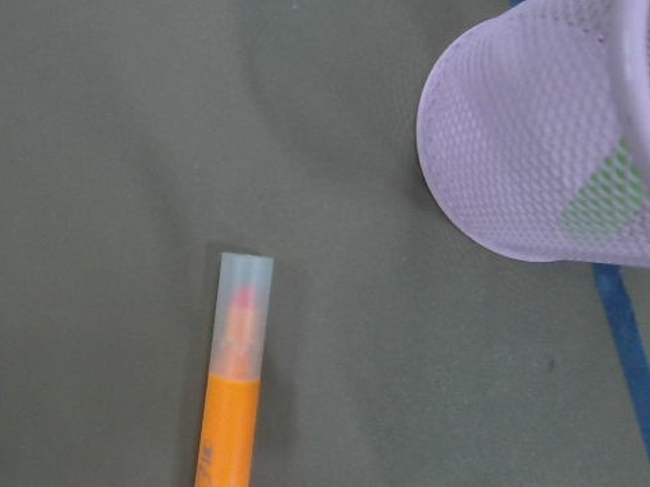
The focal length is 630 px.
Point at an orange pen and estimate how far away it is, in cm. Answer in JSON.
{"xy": [244, 276], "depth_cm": 18.7}
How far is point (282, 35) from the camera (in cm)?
20.4
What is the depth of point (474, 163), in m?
0.176
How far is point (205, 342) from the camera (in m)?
0.195
